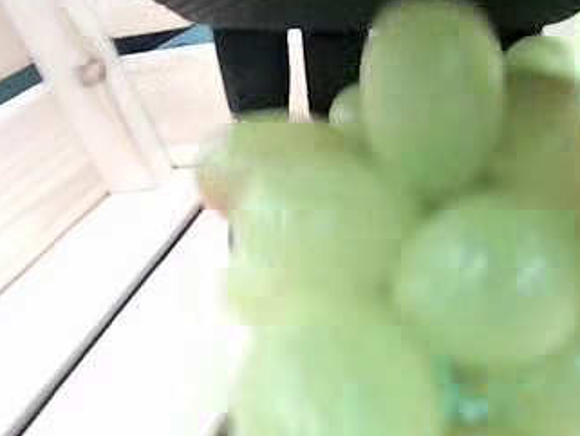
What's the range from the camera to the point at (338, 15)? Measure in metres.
Its depth is about 0.076 m.

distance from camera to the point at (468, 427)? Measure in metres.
It's 0.075 m away.

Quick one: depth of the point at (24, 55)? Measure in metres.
0.280 m.

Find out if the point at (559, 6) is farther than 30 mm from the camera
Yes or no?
yes

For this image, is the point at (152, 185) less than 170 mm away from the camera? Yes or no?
no

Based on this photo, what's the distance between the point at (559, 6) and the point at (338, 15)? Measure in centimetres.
roughly 2.9 cm

